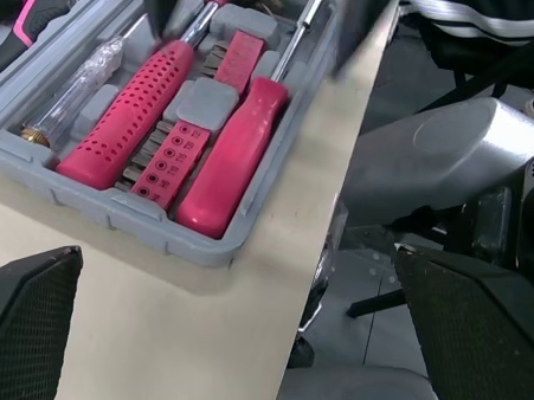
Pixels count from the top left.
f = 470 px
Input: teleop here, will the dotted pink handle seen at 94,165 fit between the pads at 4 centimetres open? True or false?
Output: true
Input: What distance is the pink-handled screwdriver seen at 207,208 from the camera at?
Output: 18.1 centimetres
